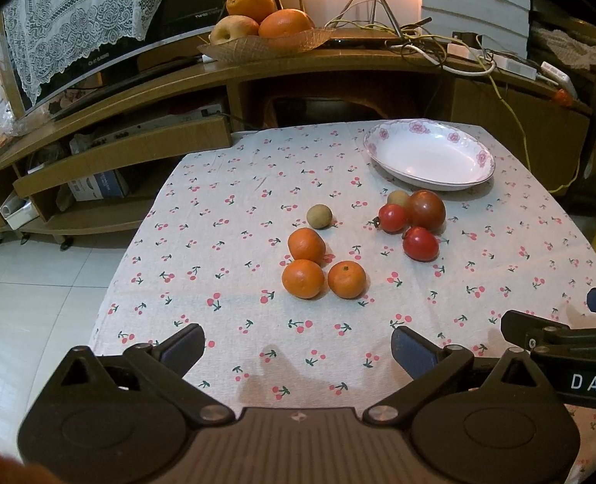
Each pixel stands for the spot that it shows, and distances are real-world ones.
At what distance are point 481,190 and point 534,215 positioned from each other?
3.16 inches

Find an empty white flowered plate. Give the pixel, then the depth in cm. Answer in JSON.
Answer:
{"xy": [428, 155], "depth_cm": 36.7}

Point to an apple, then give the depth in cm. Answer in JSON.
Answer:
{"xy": [234, 29], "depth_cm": 34.9}

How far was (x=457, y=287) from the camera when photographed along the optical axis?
22.1cm

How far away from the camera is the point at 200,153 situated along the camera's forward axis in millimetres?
456

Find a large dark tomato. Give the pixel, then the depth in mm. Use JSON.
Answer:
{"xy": [426, 209], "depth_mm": 253}

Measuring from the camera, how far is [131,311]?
23.1cm

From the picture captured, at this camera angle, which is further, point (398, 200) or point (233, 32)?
point (233, 32)

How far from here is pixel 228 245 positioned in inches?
11.34

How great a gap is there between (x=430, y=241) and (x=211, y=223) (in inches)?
9.10

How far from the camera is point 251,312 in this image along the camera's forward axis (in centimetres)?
22.8

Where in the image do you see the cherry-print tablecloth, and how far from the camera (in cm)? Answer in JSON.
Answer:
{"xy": [239, 224], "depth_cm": 31.0}

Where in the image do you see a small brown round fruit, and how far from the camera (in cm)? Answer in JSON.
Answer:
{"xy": [319, 216], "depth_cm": 28.3}

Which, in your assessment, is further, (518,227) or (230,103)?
(230,103)

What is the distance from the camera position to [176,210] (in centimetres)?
34.0

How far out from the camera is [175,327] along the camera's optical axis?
0.22 m

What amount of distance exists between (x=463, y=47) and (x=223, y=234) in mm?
678

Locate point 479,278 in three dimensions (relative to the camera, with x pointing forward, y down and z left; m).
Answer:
(0.223, 0.030, -0.165)

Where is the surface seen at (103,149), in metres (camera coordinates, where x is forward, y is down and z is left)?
(0.458, -0.191, 0.386)

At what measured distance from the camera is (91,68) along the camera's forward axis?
0.51 metres

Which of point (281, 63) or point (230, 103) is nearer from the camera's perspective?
point (281, 63)

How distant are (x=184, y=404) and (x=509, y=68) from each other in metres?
0.79
